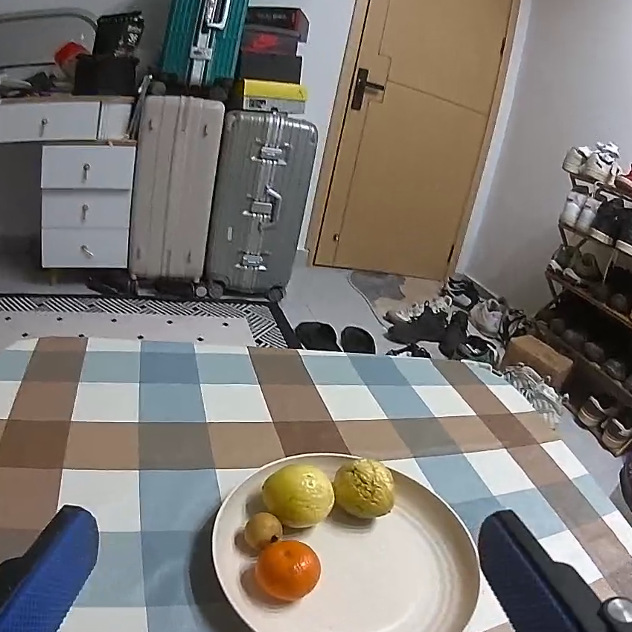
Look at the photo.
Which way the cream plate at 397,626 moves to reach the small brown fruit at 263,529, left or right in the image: left.
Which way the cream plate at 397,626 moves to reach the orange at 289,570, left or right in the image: left.
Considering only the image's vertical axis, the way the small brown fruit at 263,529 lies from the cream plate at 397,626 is up.
